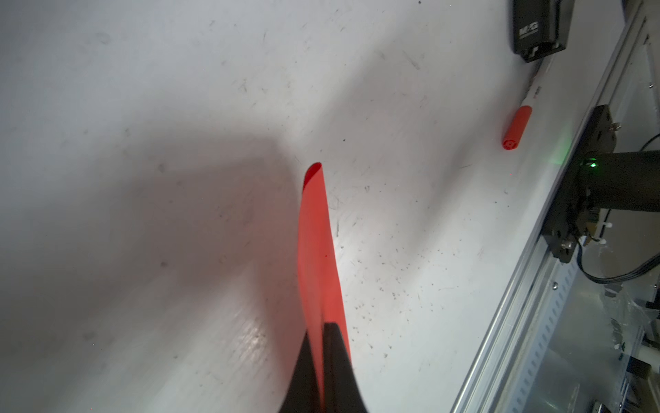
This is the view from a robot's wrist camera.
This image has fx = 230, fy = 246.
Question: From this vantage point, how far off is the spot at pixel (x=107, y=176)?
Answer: 93 mm.

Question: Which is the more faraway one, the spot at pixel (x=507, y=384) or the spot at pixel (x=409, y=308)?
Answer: The spot at pixel (x=507, y=384).

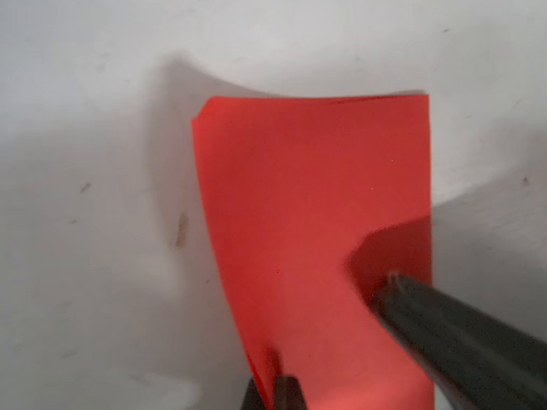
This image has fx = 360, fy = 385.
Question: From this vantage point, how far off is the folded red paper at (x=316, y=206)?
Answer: 94 mm.

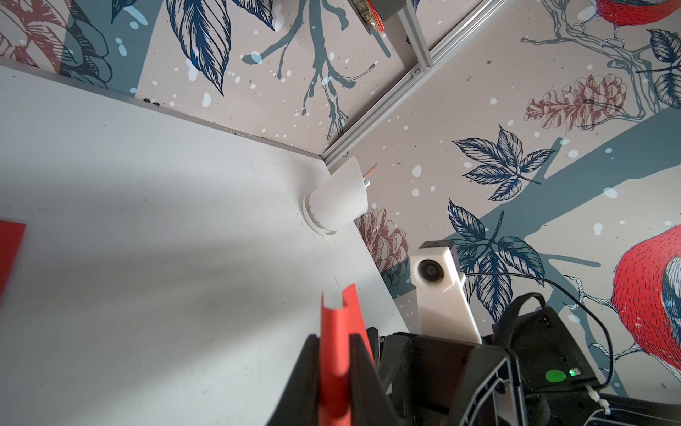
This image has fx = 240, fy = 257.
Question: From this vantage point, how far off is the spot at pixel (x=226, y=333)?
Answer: 312 mm.

